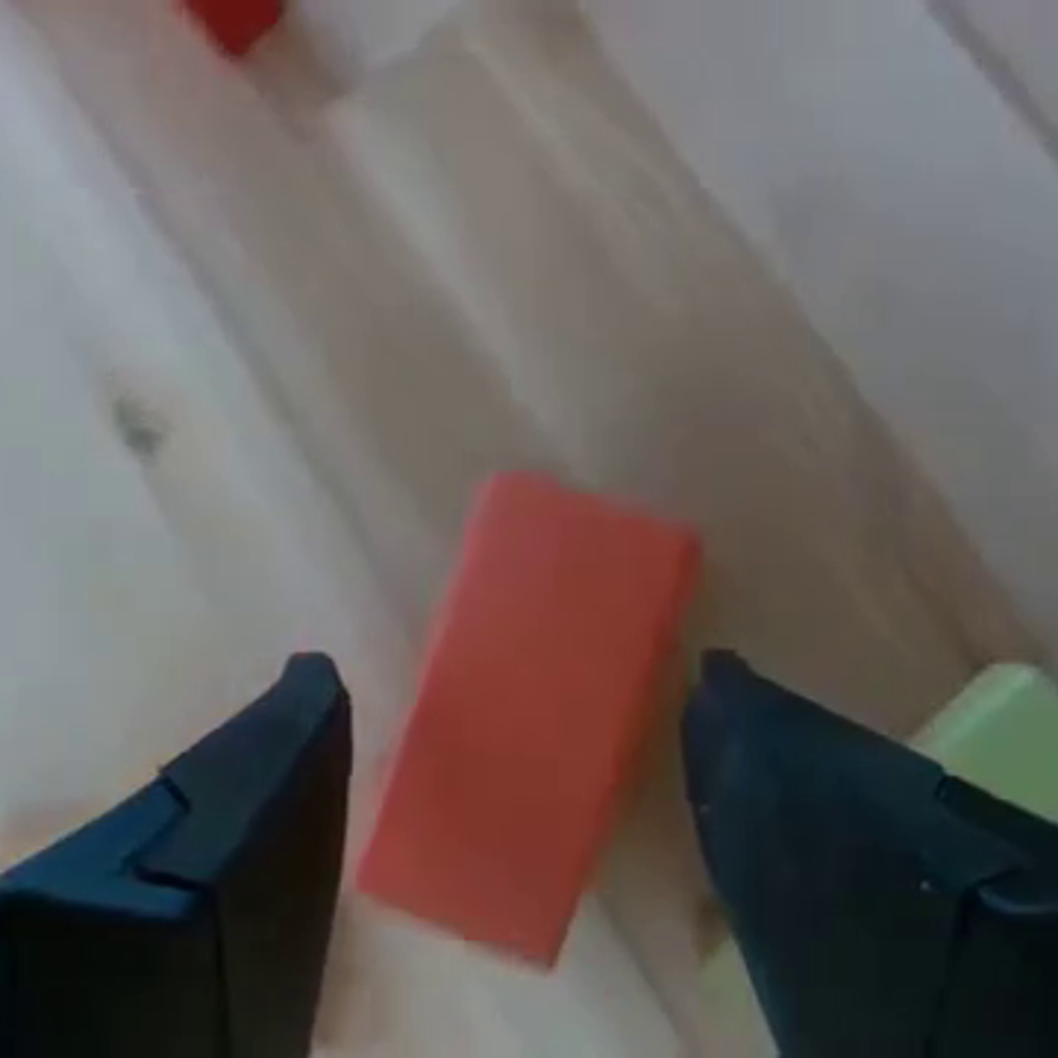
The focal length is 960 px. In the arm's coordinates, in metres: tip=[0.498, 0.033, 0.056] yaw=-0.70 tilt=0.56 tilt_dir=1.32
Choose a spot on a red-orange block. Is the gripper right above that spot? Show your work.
Red-orange block: at (527, 715)
Spot straight below the gripper: (532, 701)
Gap right in the picture ~ -0.001 m
Gap up in the picture ~ -0.002 m
Picture right, in the arm's axes = (cos(yaw), sin(yaw)) = (cos(-0.70), sin(-0.70)) = (0.765, -0.644)
Picture up, in the arm's axes = (-sin(yaw), cos(yaw)) = (0.644, 0.765)
Move = gap right * picture right + gap up * picture up = -0.001 * (0.765, -0.644) + (-0.002) * (0.644, 0.765) = (-0.002, -0.001) m
New position = tip + move = (0.498, 0.033) + (-0.002, -0.001) = (0.496, 0.032) m
Length of the move = sqrt((-0.002)**2 + (-0.001)**2) = 0.002 m
Lined up (within 0.02 m)? 0.002 < 0.02, so yes
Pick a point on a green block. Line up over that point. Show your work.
Green block: at (1033, 780)
Spot straight below the gripper: (532, 701)
Gap right in the picture ~ 0.064 m
Gap up in the picture ~ -0.010 m
Picture right, in the arm's axes = (cos(yaw), sin(yaw)) = (cos(-0.70), sin(-0.70)) = (0.765, -0.644)
Picture up, in the arm's axes = (-sin(yaw), cos(yaw)) = (0.644, 0.765)
Move = gap right * picture right + gap up * picture up = 0.064 * (0.765, -0.644) + (-0.010) * (0.644, 0.765) = (0.043, -0.049) m
New position = tip + move = (0.498, 0.033) + (0.043, -0.049) = (0.541, -0.016) m
Length of the move = sqrt(0.043**2 + (-0.049)**2) = 0.065 m
Already lined up (within 0.02 m)? 0.065 >= 0.02, so no
